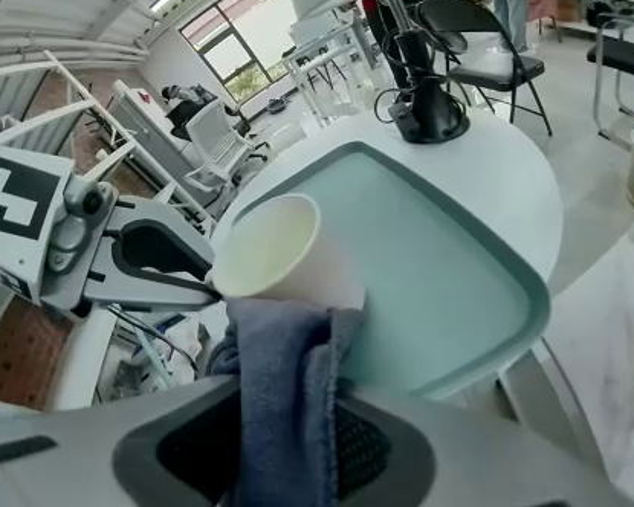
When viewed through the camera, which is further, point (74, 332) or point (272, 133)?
point (272, 133)

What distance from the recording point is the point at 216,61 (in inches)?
131.52

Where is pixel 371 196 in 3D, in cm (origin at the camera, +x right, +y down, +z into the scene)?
(6.4, -6.6, 26.5)

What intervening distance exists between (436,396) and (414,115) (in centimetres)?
30.9

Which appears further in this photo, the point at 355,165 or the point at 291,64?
the point at 291,64

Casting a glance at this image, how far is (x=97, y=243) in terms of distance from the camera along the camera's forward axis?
12.0 cm

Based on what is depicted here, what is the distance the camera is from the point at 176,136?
5.902ft

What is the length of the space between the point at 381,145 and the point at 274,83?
4577 millimetres

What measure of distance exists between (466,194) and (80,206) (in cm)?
32.0

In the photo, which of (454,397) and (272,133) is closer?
(454,397)

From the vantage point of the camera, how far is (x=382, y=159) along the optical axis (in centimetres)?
28.8

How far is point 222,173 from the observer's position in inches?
61.80

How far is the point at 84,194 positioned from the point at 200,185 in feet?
6.04

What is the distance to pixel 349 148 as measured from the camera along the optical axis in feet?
1.14

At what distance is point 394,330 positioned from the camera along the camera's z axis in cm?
16.3

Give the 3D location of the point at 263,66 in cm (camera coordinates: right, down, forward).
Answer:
(-85.3, -351.7, 357.5)

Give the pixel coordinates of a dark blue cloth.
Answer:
(281, 416)

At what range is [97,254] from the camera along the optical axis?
11.9 cm
